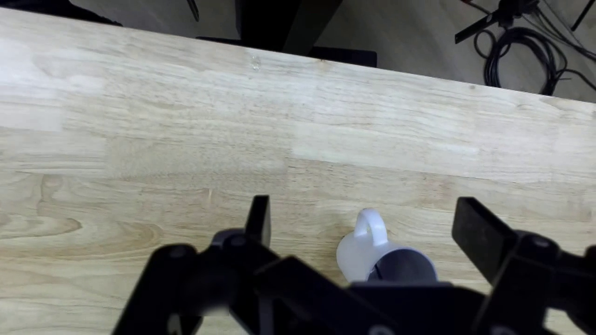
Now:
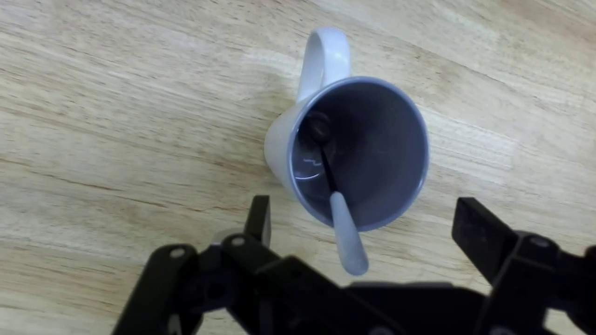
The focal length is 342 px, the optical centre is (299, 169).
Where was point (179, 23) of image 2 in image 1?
[277, 198]
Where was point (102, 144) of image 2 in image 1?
hidden
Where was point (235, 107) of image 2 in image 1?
[315, 238]
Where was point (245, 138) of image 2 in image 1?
[324, 256]
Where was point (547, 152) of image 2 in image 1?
[532, 218]
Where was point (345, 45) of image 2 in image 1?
[381, 223]
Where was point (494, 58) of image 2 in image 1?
[478, 165]
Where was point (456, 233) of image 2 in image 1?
on the gripper
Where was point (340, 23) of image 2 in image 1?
[370, 172]
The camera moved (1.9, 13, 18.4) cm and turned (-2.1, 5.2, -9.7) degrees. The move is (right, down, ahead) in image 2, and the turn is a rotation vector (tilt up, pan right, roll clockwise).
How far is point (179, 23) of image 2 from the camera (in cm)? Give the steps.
Same point in image 1: (277, 198)
Lens distortion: small
With the camera's turn undone = (277, 198) rotated by (2.1, -5.2, 9.7) degrees = (242, 179)
Shift in y = 179 - 23 = 156 px
Pixels from centre = 179 - 169 = 10 px
Depth = (focal length × move down - pixels from centre × move ahead) / shift = (342 × 13 - 10 × 18.4) / 156 = (4446 - 184) / 156 = 4262 / 156 = 27.3 cm
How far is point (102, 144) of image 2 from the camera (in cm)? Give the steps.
Same point in image 1: hidden, so can't triangulate
Depth ≈ 26.8 cm
